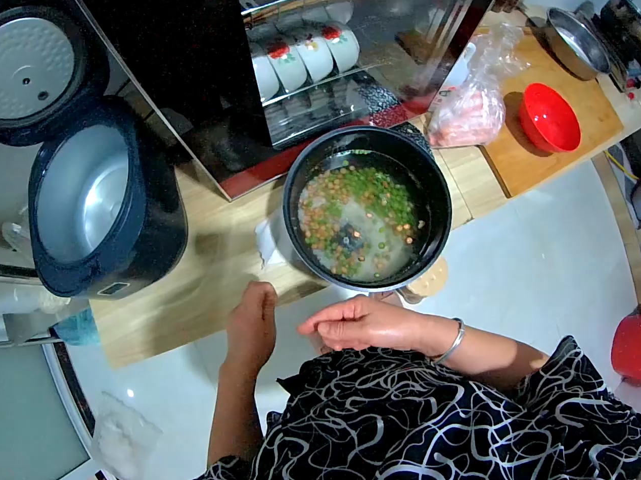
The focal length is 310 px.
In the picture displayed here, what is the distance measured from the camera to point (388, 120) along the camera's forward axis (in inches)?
23.36

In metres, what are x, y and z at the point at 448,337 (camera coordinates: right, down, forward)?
(0.133, 0.102, 0.293)

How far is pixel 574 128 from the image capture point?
564 millimetres

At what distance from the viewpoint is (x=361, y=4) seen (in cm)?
49.4

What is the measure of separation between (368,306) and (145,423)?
1.48 metres

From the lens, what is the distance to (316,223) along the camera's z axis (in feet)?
1.68

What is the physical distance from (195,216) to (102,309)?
0.993 feet

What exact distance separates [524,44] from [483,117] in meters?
0.58

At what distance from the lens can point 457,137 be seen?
540 mm

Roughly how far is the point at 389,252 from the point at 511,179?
1.079 feet

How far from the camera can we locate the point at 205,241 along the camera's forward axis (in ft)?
1.79

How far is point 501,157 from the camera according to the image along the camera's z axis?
565 millimetres

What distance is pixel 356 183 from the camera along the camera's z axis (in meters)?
0.52

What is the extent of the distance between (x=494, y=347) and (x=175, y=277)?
53.3 centimetres

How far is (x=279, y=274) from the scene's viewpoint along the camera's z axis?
53.6 centimetres

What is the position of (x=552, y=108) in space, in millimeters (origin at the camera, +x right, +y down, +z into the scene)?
(566, -328, 554)

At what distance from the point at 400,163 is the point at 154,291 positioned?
0.51 metres

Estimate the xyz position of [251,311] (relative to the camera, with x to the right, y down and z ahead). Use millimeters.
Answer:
(-77, 78, 331)
